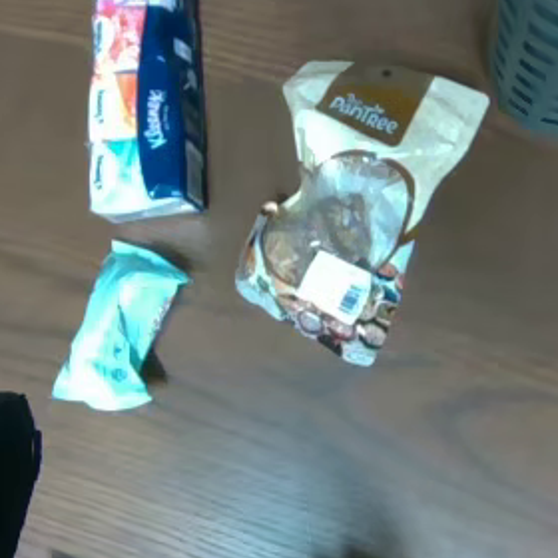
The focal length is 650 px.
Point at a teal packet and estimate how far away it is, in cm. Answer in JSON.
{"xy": [140, 279], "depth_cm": 45.8}
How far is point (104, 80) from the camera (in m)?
0.489
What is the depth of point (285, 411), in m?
0.471
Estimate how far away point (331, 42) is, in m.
0.548
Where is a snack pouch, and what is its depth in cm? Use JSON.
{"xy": [389, 120], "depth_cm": 47.1}
